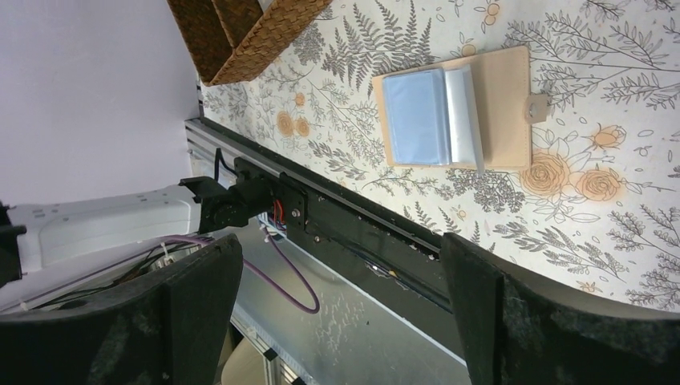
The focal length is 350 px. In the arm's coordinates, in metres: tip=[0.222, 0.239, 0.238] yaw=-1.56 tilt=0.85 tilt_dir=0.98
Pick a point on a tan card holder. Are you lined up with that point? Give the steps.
Tan card holder: at (511, 108)
Spot straight below the gripper: (523, 136)
Offset right in the picture ≈ -0.014 m
Offset up in the picture ≈ 0.022 m
Picture right, in the arm's axes = (cos(yaw), sin(yaw)) = (cos(-1.56), sin(-1.56)) = (0.011, -1.000)
Picture up, in the arm's axes = (-sin(yaw), cos(yaw)) = (1.000, 0.011)
Move = offset right × picture right + offset up × picture up = -0.014 × (0.011, -1.000) + 0.022 × (1.000, 0.011) = (0.022, 0.014) m
New position = tip + move = (0.222, 0.239) + (0.022, 0.014) = (0.244, 0.253) m
Length of the move = √(0.022² + 0.014²) = 0.026 m
Lined up (within 0.02 m)? 0.026 ≥ 0.02, so no
